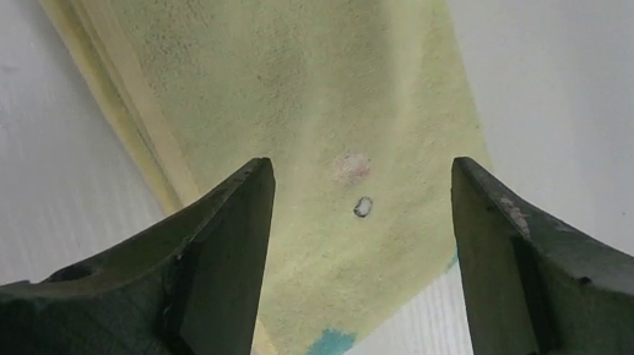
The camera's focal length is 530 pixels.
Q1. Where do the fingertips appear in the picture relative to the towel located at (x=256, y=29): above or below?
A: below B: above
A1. A: below

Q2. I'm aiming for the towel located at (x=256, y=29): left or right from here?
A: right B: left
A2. B: left

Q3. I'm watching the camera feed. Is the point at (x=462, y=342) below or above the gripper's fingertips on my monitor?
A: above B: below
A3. B: below

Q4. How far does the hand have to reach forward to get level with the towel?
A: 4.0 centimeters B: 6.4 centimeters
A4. B: 6.4 centimeters

